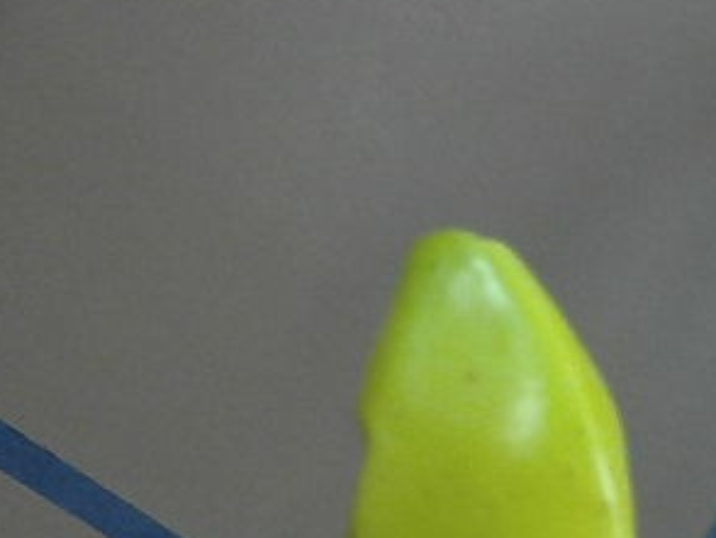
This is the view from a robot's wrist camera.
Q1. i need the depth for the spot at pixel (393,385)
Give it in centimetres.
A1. Roughly 14.1 centimetres.

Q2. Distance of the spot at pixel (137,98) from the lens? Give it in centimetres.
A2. Its depth is about 28.8 centimetres.

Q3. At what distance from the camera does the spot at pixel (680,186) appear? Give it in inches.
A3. 15.5 inches from the camera.

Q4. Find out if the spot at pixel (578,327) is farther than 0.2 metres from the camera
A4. yes

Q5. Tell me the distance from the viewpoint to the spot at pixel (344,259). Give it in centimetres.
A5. Depth: 32.7 centimetres.

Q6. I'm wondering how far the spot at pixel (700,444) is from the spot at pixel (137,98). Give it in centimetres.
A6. It comes to 25.1 centimetres.

